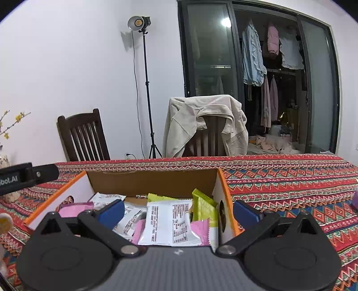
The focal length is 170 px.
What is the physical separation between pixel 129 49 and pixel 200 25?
90.3cm

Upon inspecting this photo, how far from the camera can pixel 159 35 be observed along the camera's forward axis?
1443mm

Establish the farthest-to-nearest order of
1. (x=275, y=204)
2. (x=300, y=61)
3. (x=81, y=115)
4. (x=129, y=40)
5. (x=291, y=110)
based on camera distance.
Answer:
(x=291, y=110)
(x=300, y=61)
(x=129, y=40)
(x=81, y=115)
(x=275, y=204)

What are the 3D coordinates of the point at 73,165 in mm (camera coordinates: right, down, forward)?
(-470, 15, 629)

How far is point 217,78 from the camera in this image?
177.2cm

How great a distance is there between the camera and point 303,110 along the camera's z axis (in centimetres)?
269.7

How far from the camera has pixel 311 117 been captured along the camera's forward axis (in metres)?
1.686

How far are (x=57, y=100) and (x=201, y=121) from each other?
0.907 metres

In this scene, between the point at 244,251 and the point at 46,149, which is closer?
the point at 244,251

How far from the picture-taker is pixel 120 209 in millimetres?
116

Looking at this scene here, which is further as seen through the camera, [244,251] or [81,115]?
[81,115]

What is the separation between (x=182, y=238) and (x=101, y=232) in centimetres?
11.2

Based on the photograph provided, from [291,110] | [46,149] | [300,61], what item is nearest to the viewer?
[46,149]

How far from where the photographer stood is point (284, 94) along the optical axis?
2.792m

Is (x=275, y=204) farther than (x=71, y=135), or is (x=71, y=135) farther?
(x=71, y=135)

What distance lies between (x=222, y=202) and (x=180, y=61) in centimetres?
179.1

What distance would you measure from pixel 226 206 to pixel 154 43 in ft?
6.112

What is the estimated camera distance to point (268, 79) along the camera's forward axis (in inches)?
99.01

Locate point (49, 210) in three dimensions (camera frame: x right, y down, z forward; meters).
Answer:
(-0.249, 0.094, 0.235)

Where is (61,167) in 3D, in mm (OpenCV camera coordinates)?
(-526, 26, 609)

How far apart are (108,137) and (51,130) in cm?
58.3

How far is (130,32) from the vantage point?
1363mm

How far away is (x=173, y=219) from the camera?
0.186m
